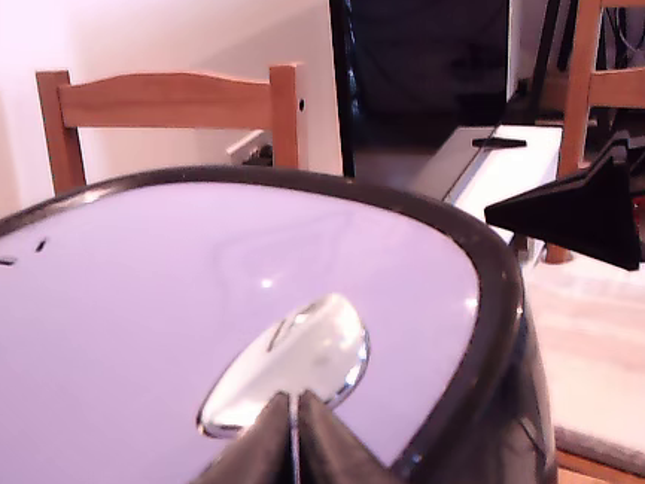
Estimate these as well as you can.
the surface at (300, 422) camera distance: 12 centimeters
the surface at (265, 443) depth value: 11 centimeters
the surface at (258, 446) depth value: 10 centimeters
the surface at (261, 478) depth estimate: 9 centimeters
the surface at (358, 480) range from camera: 9 centimeters
